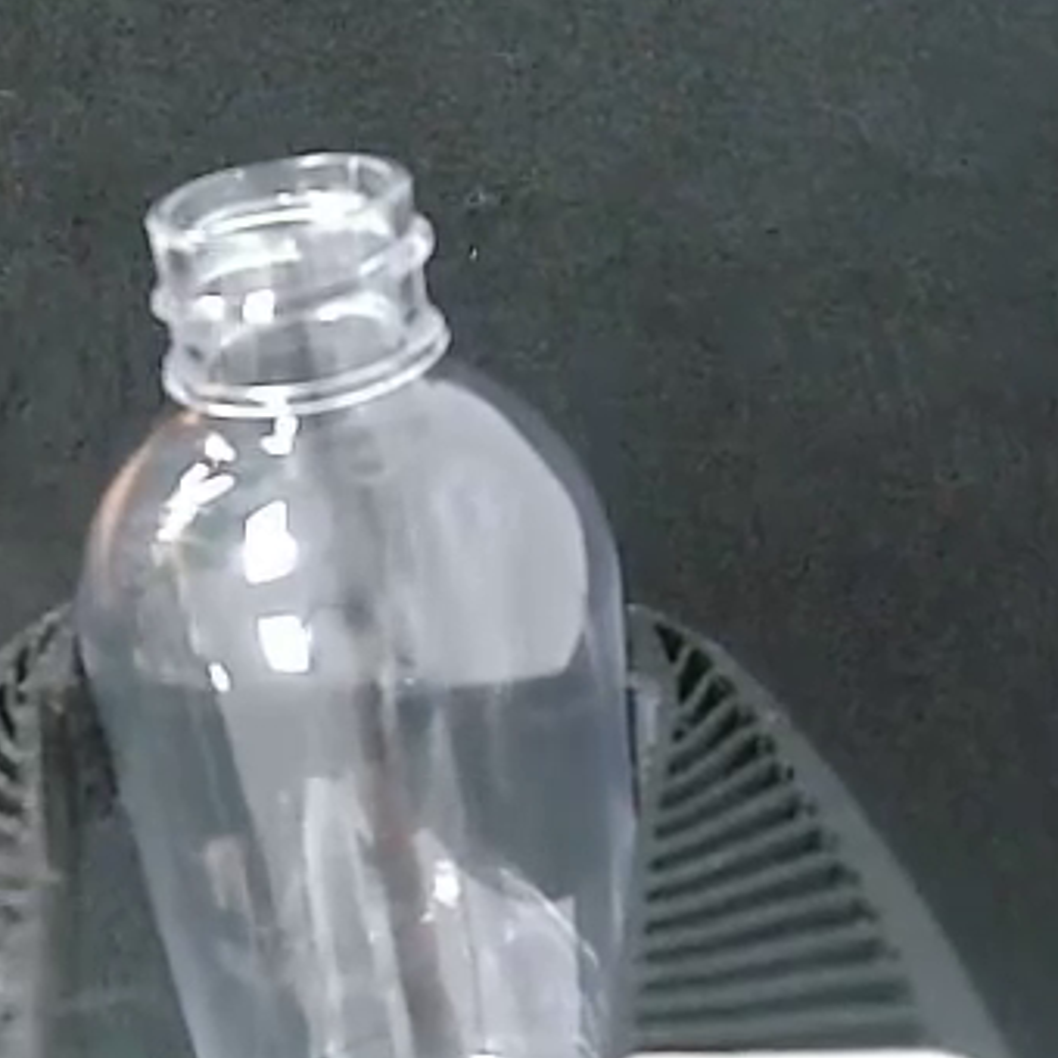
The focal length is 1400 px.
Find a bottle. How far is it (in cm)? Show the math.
Pixel: (350, 602)
Edge pixels: (100, 711), (622, 679)
Apparent size = sqrt((622 - 100)^2 + (711 - 679)^2) = 523 px
True size: about 4.7 cm
Distance from the camera = focal length * true size / apparent size = 1400 * 4.7 / 523 = 12.6 cm
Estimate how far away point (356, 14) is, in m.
0.272
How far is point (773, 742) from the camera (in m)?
0.113
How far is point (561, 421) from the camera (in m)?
0.248
